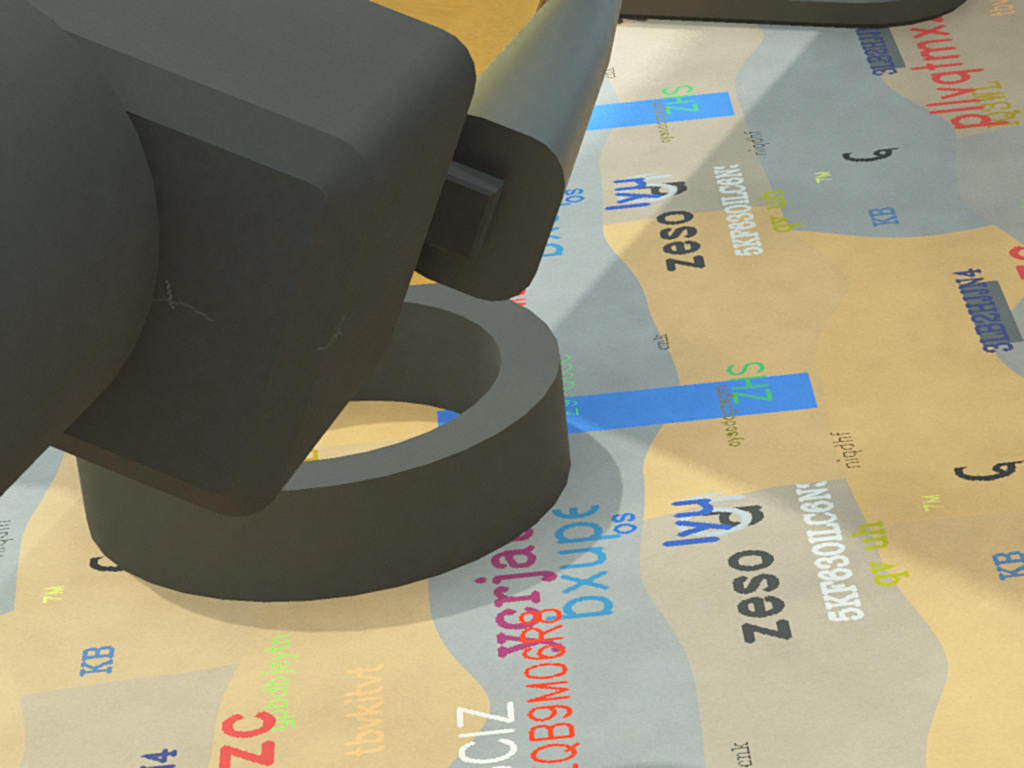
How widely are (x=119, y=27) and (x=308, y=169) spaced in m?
0.028

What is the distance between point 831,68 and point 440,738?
1.095 ft

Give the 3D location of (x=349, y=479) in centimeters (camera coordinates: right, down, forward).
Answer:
(-3.1, 1.8, 64.1)

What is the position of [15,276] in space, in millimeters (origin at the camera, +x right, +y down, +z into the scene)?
(-47, -10, 318)

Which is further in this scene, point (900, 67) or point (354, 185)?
point (900, 67)

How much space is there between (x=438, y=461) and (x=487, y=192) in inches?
9.37

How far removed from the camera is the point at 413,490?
644mm

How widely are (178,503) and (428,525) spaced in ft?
0.157

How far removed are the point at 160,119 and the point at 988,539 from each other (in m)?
0.322

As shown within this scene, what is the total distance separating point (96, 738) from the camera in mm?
610

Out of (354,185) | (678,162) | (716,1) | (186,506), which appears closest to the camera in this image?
(354,185)

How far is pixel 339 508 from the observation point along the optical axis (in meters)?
0.641

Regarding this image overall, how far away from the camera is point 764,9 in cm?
91.5

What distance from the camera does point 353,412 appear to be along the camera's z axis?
0.723m

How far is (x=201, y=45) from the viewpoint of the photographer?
368 mm

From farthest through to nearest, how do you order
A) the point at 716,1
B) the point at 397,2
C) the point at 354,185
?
the point at 716,1 → the point at 397,2 → the point at 354,185

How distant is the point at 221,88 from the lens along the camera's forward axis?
35.8 centimetres

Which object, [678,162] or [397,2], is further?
[678,162]

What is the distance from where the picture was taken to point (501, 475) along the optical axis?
656 mm

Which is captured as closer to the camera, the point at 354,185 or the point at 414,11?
the point at 354,185

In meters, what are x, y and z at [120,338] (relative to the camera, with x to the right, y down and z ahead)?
(-0.041, -0.005, 0.351)

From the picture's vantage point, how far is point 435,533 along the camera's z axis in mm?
650
